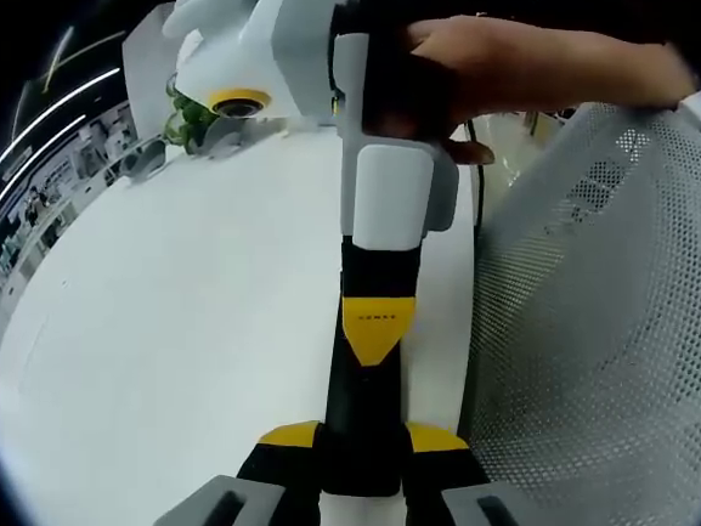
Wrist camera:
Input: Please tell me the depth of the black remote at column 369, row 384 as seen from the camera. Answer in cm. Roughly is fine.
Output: 11 cm
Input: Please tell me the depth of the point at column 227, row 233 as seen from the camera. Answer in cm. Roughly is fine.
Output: 25 cm
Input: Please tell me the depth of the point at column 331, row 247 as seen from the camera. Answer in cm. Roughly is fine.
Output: 21 cm
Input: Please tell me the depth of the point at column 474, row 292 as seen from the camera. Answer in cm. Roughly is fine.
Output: 18 cm
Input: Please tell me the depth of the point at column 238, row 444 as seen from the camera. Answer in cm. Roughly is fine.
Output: 11 cm
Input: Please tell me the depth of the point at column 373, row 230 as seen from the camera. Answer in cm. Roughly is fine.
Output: 7 cm
